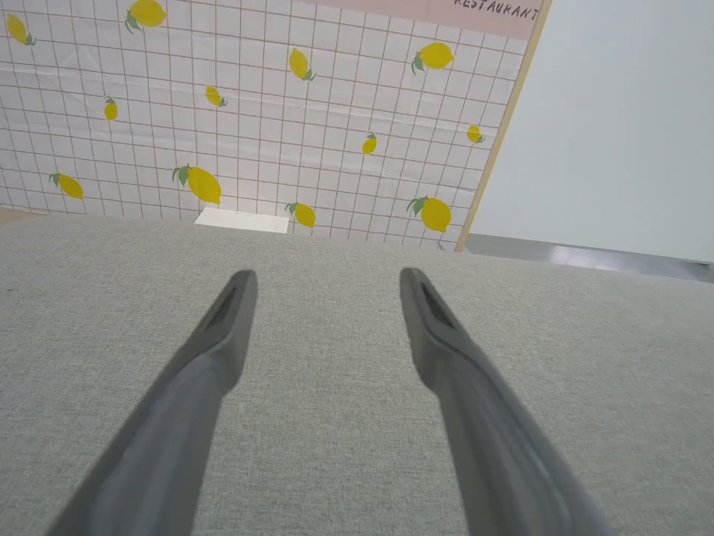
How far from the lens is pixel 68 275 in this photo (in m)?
0.29

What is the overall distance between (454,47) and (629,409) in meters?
0.74

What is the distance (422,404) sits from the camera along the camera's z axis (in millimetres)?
251

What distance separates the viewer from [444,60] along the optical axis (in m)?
0.78

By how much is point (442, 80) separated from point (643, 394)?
0.71 meters

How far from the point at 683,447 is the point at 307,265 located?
31.8cm

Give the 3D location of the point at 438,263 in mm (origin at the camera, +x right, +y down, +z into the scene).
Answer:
(91, -5, 429)

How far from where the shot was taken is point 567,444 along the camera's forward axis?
248mm

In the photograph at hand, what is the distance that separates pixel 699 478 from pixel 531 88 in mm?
990

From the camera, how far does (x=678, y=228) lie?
128.9cm

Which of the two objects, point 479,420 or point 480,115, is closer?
point 479,420

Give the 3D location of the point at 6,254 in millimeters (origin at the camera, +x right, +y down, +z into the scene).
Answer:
(-338, -13, 307)

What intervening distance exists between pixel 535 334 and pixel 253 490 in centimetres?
26.4

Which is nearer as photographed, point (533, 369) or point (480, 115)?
point (533, 369)

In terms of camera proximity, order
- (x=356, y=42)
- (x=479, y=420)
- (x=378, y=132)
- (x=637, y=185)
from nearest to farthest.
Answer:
1. (x=479, y=420)
2. (x=356, y=42)
3. (x=378, y=132)
4. (x=637, y=185)

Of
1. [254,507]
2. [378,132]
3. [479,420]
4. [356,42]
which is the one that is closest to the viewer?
[479,420]

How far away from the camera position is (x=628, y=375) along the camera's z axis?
317 mm

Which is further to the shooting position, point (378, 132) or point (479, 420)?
point (378, 132)

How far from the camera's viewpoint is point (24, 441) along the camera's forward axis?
0.18m

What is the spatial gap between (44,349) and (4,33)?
0.87m

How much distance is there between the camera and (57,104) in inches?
28.79

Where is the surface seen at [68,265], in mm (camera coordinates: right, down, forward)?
(-268, -2, 307)

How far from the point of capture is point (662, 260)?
136.1 cm
